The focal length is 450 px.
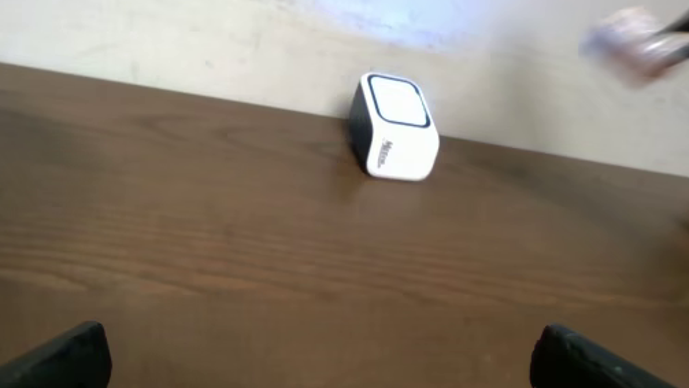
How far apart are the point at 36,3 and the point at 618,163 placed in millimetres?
903

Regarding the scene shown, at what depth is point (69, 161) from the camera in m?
0.379

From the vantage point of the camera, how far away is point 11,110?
1.359ft

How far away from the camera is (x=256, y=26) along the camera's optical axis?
0.535m

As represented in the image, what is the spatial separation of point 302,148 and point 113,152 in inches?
8.16

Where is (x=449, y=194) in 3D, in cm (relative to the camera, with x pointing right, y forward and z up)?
(12.7, 54.8, 0.0)

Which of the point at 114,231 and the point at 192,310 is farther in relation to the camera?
the point at 114,231

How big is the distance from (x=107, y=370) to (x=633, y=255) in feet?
2.016

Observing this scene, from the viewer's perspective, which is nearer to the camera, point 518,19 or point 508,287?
point 508,287

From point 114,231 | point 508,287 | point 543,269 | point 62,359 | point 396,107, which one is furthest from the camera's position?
point 396,107

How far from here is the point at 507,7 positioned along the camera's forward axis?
59.8 centimetres

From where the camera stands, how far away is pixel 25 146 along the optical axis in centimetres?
37.7

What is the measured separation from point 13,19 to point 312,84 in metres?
0.352

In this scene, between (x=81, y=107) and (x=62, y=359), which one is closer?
(x=62, y=359)

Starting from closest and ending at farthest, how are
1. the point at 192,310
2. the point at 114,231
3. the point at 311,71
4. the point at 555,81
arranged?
the point at 192,310 < the point at 114,231 < the point at 311,71 < the point at 555,81

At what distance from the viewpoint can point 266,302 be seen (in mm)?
321

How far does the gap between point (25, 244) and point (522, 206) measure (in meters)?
0.532

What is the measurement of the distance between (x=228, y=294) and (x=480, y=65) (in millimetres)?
491

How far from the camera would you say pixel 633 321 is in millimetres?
445

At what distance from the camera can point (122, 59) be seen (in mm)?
517

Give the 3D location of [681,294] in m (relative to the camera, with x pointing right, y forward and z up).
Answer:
(0.376, 0.517, -0.112)

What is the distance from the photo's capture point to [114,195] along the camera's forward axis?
0.361 metres

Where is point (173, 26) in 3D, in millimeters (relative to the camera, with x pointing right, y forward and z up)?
(-203, 512, 198)
